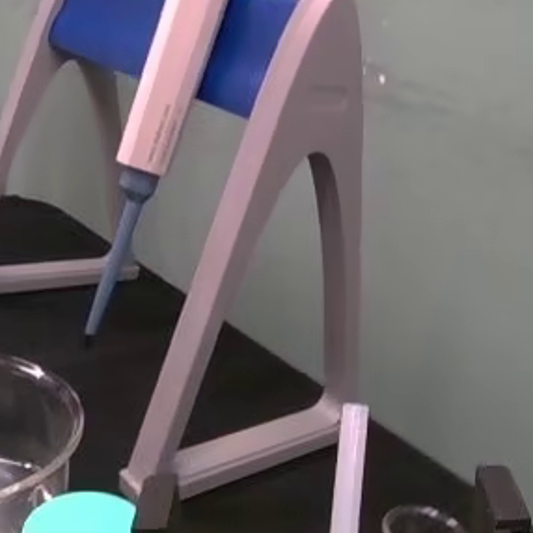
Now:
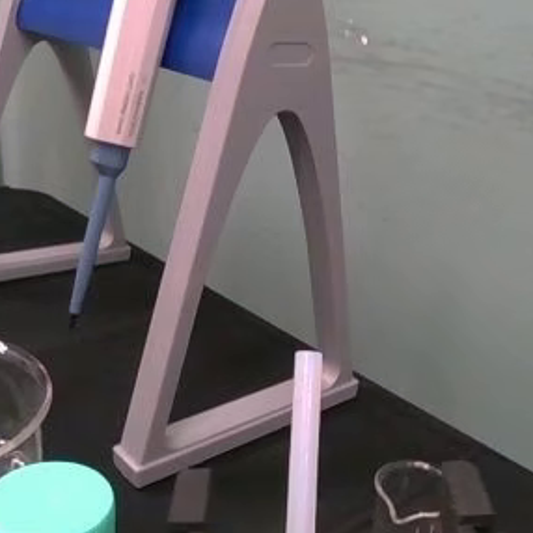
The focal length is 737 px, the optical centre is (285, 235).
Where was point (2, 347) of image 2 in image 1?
[38, 372]
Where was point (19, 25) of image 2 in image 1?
[51, 42]
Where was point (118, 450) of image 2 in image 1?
[125, 473]
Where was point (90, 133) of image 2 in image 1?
[122, 158]
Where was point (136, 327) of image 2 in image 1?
[144, 348]
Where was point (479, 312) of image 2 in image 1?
[478, 355]
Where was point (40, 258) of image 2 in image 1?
[50, 272]
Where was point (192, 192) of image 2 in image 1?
[220, 225]
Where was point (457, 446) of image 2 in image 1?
[457, 491]
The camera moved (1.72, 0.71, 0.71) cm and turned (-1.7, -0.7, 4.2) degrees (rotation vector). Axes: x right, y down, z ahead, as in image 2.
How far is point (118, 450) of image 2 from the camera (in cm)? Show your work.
In image 1: (125, 473)
Lens distortion: small
Without the rotation = (125, 473) rotated by (1.7, 0.7, -4.2) degrees = (153, 459)
Shift in x = 153 - 118 = 35 px
Pixels from centre = 153 - 285 = -132 px
Depth = (focal length × move right - pixels from centre × move ahead) / shift = (737 × 1.72 - (-132) × 0.71) / 35 = (1267.64 - (-93.72)) / 35 = 1361.36 / 35 = 38.9 cm
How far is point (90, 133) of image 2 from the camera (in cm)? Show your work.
In image 1: (122, 158)
Lens distortion: small
Without the rotation = (122, 158) rotated by (1.7, 0.7, -4.2) degrees = (125, 148)
Shift in x = 125 - 90 = 35 px
Pixels from centre = 125 - 285 = -160 px
Depth = (focal length × move right - pixels from centre × move ahead) / shift = (737 × 1.72 - (-160) × 0.71) / 35 = (1267.64 - (-113.6)) / 35 = 1381.24 / 35 = 39.5 cm
